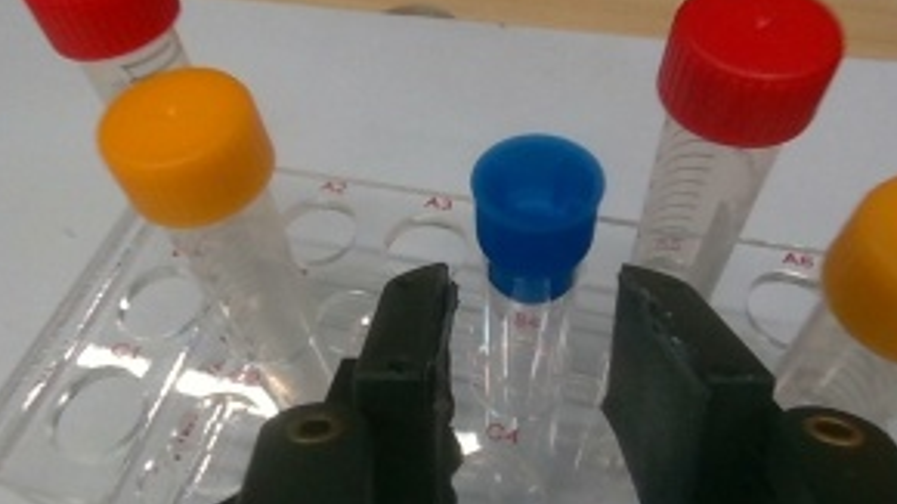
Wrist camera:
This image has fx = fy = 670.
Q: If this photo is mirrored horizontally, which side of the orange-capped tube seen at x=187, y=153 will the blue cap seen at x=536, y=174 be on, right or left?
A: Left
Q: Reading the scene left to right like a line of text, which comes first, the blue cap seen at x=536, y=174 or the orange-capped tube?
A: The orange-capped tube
